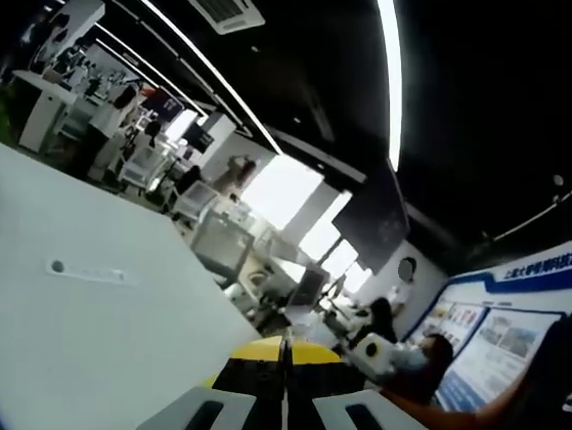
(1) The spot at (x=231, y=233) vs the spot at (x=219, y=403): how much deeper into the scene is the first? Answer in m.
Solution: 1.48
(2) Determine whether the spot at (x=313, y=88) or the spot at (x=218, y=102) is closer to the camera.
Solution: spot at (x=313, y=88)
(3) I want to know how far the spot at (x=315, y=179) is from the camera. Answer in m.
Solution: 5.32
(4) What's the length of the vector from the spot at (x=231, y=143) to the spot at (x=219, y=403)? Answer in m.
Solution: 7.18
